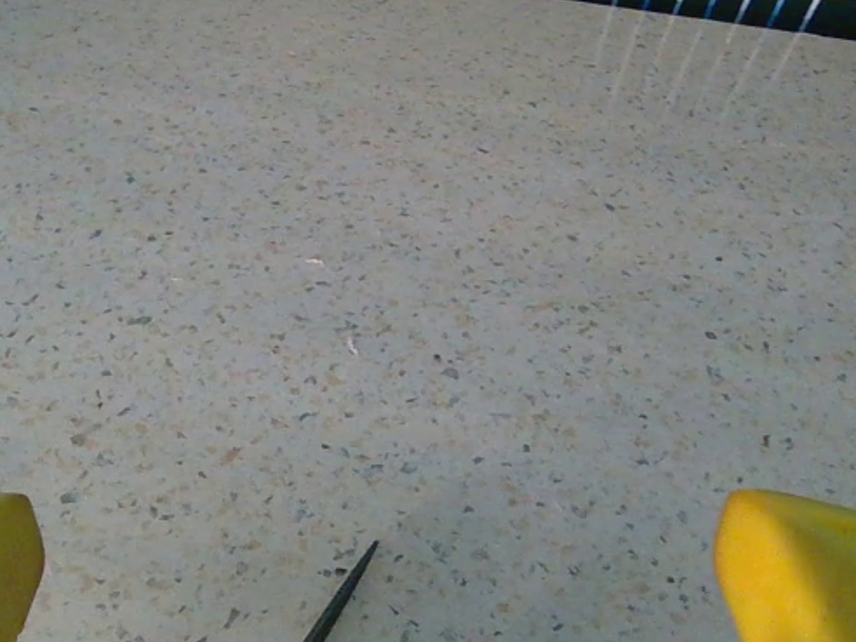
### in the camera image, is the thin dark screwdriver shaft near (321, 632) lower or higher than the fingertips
Lower

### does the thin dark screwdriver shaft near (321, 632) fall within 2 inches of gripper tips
No

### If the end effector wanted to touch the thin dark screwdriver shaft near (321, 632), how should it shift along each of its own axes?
0.5 inches to the left, then 2.9 inches down, then 1.5 inches forward

